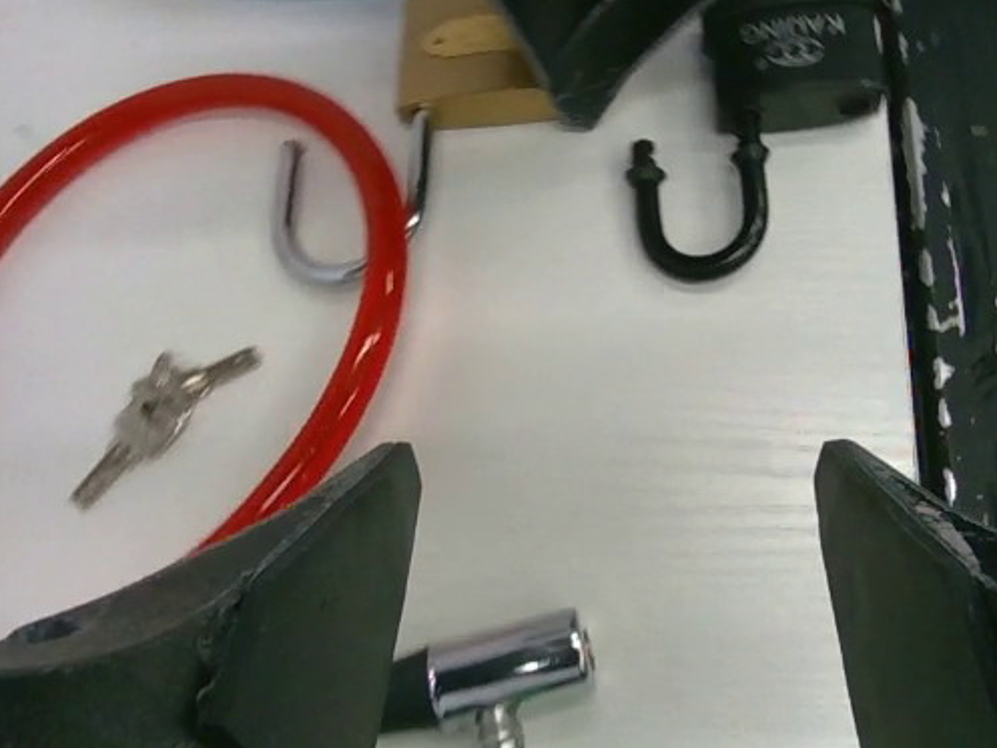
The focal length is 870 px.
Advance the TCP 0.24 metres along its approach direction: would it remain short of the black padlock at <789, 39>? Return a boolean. False
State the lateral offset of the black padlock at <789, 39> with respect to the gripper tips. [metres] 0.053 metres to the right, approximately.
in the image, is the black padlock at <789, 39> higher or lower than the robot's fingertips In the image, the black padlock at <789, 39> appears higher than the robot's fingertips.
